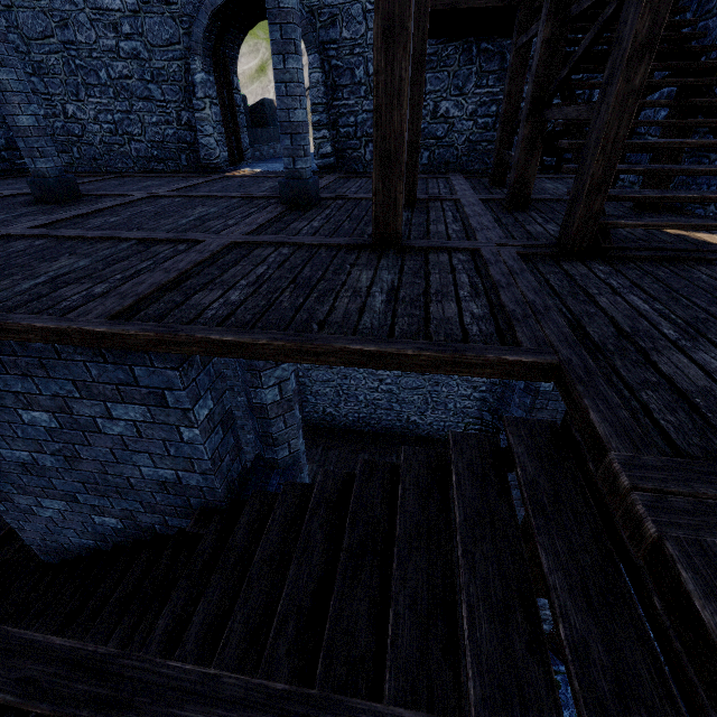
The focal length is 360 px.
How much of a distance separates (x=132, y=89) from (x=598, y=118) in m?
11.9

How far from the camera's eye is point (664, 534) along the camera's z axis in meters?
1.11

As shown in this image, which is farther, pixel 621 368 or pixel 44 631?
pixel 44 631

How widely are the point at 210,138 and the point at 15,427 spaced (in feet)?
31.4

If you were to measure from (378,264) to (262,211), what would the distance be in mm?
2915

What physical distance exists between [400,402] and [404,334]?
12.3 m

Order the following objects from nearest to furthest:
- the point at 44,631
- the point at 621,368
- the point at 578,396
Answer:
the point at 578,396 < the point at 621,368 < the point at 44,631

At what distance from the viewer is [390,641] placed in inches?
67.3

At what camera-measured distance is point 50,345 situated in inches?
101

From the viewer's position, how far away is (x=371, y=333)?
2.28 m

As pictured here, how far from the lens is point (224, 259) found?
3.58m

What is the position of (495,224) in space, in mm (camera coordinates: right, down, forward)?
(1724, -1682, 4504)

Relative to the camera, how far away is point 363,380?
14.0 meters

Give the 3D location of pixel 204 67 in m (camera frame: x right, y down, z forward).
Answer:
(-3.99, -7.53, 9.29)

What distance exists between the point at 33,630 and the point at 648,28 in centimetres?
749

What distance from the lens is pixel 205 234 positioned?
427cm

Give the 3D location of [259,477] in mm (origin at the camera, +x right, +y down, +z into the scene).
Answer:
(-1032, 1242, 3732)

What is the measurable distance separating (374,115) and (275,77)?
2949 millimetres

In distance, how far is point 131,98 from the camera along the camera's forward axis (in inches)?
390

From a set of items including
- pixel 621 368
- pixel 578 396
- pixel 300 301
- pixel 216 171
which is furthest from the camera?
pixel 216 171

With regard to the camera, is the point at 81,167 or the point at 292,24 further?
the point at 81,167

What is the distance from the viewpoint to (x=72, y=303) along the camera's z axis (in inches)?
108

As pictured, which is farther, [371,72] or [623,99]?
[371,72]
